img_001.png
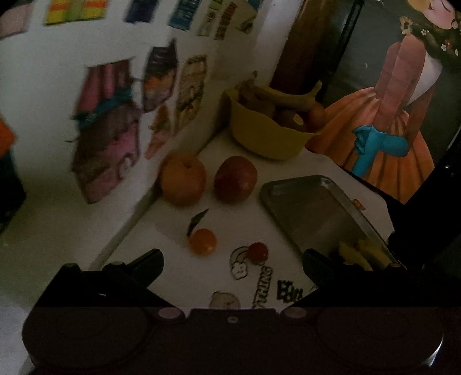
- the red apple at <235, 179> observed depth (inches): 11.0
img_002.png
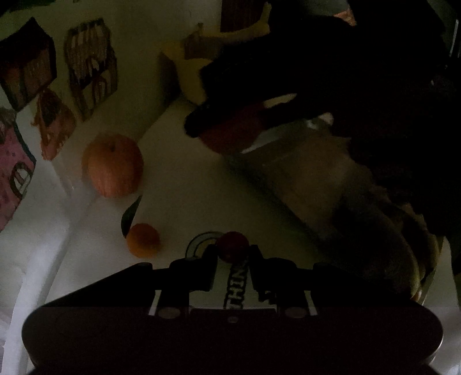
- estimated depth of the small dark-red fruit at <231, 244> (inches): 5.8
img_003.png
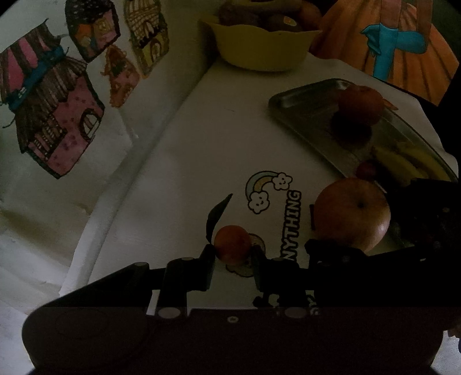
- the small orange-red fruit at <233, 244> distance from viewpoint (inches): 5.8
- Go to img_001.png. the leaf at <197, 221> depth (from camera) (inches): 9.9
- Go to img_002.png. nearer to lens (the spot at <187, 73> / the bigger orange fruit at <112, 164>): bigger orange fruit at <112, 164>
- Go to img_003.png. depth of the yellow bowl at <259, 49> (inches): 10.9
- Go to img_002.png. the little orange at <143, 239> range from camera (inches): 6.4
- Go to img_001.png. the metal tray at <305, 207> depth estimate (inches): 14.4
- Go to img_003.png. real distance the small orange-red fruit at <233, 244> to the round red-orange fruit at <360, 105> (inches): 9.7
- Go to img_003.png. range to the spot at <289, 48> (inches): 10.7
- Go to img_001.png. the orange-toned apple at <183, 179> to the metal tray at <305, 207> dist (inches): 8.7
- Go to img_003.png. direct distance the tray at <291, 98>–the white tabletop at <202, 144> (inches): 6.0
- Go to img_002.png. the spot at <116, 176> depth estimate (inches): 7.3
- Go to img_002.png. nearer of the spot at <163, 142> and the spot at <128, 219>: spot at <128, 219>
